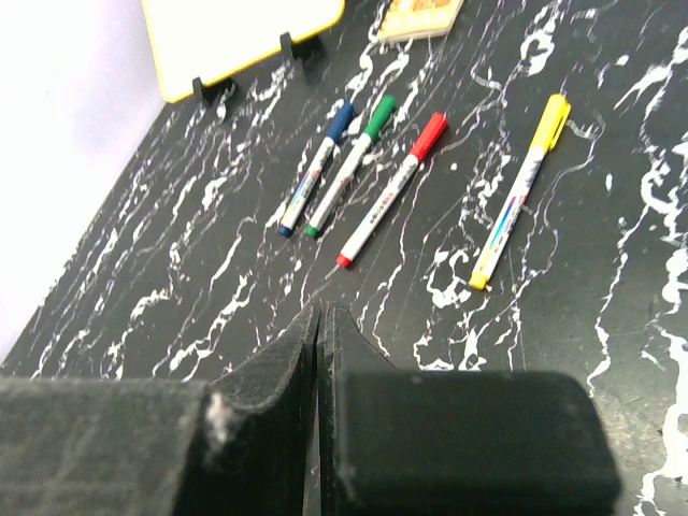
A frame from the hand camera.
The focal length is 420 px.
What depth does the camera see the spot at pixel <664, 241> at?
approx. 21.8 cm
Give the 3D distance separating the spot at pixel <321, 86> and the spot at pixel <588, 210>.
approx. 30.9 cm
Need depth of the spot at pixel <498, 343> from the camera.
approx. 24.1 cm
